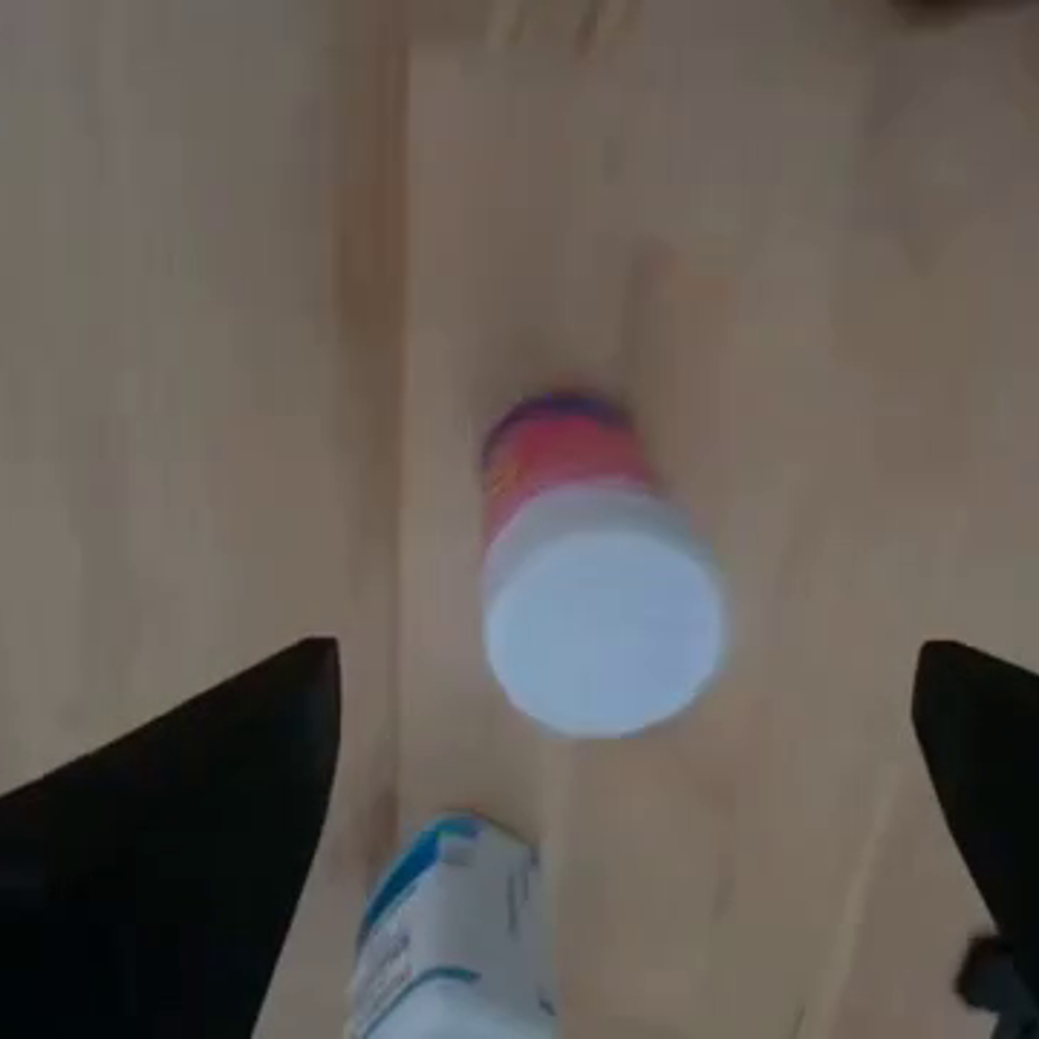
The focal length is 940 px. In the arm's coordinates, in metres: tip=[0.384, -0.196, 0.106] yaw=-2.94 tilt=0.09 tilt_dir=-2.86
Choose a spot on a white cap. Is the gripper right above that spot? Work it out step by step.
White cap: pixel (604, 601)
Going straight down, the gripper lands at: (603, 577)
Error right in the picture ~ 0.000 m
Error up in the picture ~ -0.004 m
Picture right, in the arm's axes = (cos(yaw), sin(yaw)) = (cos(-2.94), sin(-2.94)) = (-0.980, -0.200)
Picture up, in the arm's axes = (-sin(yaw), cos(yaw)) = (0.200, -0.980)
Move = error right * picture right + error up * picture up = 0.000 * (-0.980, -0.200) + (-0.004) * (0.200, -0.980) = (-0.001, 0.004) m
New position = tip + move = (0.384, -0.196) + (-0.001, 0.004) = (0.383, -0.192) m
Length of the move = sqrt((-0.001)**2 + 0.004**2) = 0.004 m
Lined up (within 0.02 m)? 0.004 < 0.02, so yes
